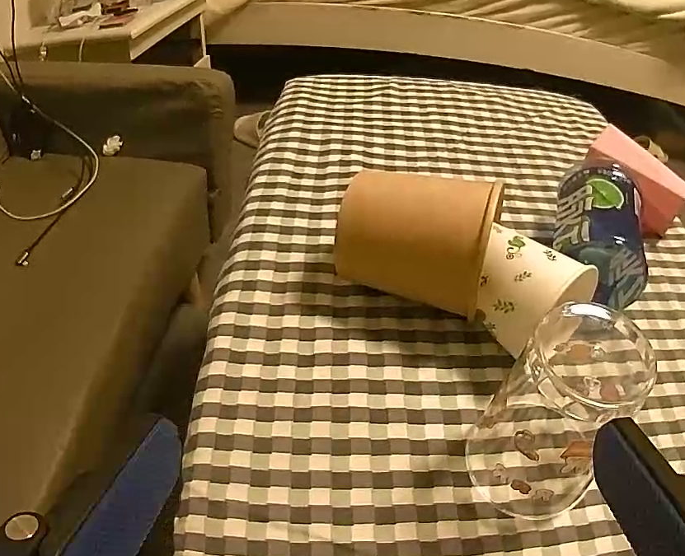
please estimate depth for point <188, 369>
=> 90.0 cm.
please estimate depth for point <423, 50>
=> 138.5 cm.
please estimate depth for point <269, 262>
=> 35.0 cm.
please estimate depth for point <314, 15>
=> 135.4 cm.
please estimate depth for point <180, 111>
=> 79.7 cm.
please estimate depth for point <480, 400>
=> 27.5 cm.
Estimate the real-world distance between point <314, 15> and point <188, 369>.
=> 106.0 cm.
